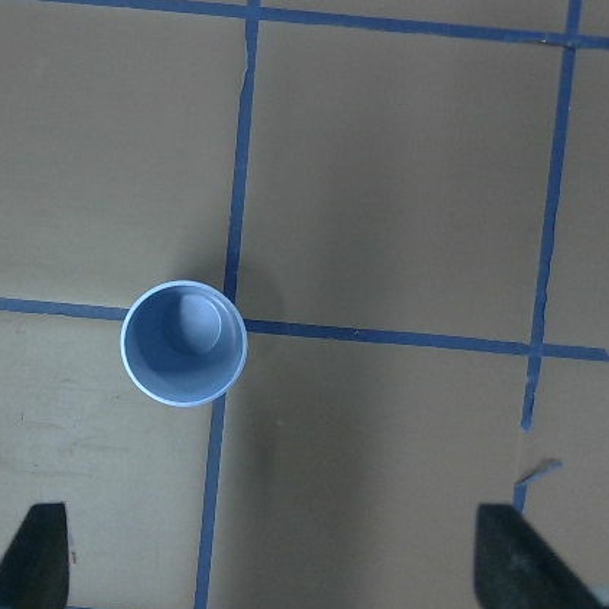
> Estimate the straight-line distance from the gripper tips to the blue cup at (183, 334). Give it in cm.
It measures 36 cm.
